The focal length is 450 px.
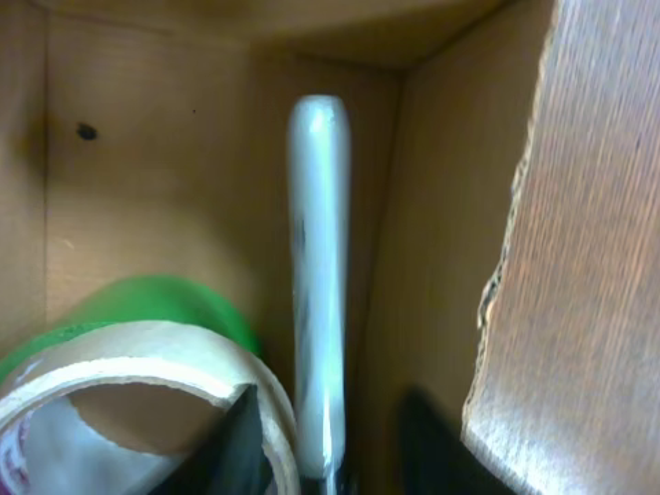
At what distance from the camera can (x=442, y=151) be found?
122 millimetres

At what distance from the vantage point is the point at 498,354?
0.668 ft

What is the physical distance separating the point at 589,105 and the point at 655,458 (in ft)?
0.61

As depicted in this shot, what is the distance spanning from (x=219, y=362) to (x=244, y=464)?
0.04 meters

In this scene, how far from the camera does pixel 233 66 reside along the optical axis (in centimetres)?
16.5

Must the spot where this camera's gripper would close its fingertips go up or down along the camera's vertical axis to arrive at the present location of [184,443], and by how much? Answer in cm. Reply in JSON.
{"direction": "down", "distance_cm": 5.2}

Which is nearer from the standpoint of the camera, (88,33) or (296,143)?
(296,143)

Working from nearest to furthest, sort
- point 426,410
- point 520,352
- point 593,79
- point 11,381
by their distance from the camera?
point 426,410 → point 11,381 → point 593,79 → point 520,352

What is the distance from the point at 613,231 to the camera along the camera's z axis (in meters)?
0.19

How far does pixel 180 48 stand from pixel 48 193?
0.07m

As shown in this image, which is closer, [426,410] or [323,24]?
[426,410]

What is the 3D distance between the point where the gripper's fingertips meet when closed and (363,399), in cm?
9.4

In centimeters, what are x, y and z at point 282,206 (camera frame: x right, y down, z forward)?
(-1.9, -1.6, 17.7)

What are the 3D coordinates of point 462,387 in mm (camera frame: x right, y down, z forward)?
(29, 30, 95)

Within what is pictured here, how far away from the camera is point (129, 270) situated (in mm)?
178

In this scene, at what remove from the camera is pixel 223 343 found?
5.10 inches

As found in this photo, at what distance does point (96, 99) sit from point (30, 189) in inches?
1.54

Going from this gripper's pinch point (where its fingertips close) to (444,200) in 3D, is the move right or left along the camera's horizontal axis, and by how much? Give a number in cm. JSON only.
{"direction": "right", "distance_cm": 2.9}

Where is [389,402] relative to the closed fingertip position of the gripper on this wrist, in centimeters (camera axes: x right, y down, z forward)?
(1.8, 1.7, 5.2)

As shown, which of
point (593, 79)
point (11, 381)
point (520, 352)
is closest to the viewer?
point (11, 381)

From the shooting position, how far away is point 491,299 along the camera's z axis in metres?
0.09

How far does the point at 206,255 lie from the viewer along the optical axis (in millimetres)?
179

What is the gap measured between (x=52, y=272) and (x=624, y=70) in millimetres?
242

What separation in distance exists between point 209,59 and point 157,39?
19 mm

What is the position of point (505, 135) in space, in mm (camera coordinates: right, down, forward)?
(35, -22, 88)

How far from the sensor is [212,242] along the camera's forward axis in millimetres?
179

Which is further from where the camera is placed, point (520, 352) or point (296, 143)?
point (520, 352)
